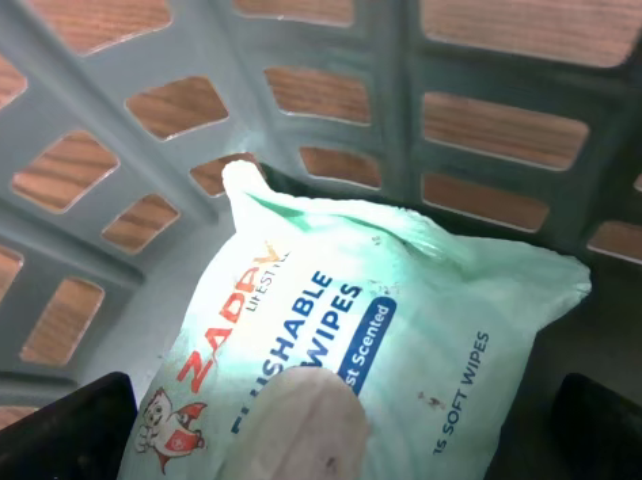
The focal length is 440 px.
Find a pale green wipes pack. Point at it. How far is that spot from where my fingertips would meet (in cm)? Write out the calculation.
Where the fingertips would meet: pixel (336, 400), depth ≈ 9.5 cm
Pale green wipes pack: pixel (342, 289), depth ≈ 8.1 cm
Ahead = object depth − fingertip depth = 8.1 − 9.5 = -1.4 cm
Right of the fingertips ≈ 0.1 cm
Down from the fingertips ≈ -2.6 cm
Distance = √(ahead² + right² + down²) = √((-1.4)² + 0.1² + (-2.6)²) = 3.0 cm
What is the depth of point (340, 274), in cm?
8.2
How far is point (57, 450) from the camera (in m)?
0.075
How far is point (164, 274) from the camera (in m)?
0.123
